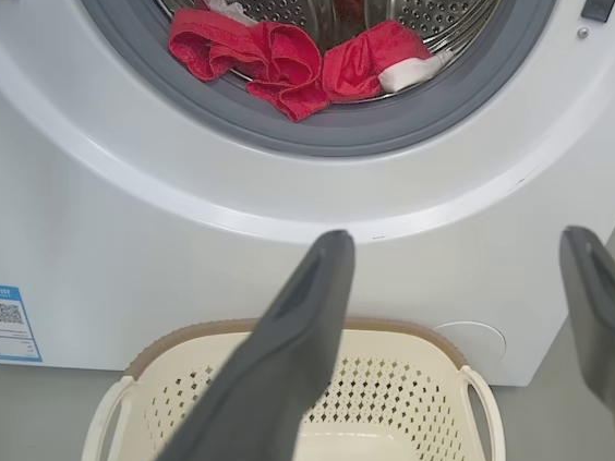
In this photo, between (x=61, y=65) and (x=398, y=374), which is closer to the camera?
(x=61, y=65)

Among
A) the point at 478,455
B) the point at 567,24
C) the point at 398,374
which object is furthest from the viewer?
the point at 398,374

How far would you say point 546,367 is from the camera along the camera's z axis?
0.667 metres

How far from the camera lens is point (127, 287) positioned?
0.536 metres

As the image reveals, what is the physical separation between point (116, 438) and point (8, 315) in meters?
0.192

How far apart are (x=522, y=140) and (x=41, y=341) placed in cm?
49.0

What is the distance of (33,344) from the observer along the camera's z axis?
1.955 feet

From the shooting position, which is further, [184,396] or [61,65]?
[184,396]

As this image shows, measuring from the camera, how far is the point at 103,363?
611 millimetres

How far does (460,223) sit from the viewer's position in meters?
0.460

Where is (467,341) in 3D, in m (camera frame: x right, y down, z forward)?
(0.171, 0.123, 0.562)

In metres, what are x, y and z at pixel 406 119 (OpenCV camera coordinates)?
(0.078, -0.089, 0.423)

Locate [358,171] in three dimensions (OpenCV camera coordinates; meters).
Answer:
(0.043, -0.049, 0.459)

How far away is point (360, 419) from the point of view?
592 mm

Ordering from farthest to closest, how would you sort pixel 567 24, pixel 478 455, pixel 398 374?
pixel 398 374, pixel 478 455, pixel 567 24

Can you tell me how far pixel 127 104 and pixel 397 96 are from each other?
0.209 m

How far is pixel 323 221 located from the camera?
492 mm

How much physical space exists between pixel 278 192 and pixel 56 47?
0.187 metres

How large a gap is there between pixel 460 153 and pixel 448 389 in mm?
233

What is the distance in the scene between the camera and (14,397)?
0.623 meters

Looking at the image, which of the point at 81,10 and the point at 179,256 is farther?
the point at 179,256

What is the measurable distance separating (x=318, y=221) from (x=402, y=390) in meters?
0.209

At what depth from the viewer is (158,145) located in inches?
18.10
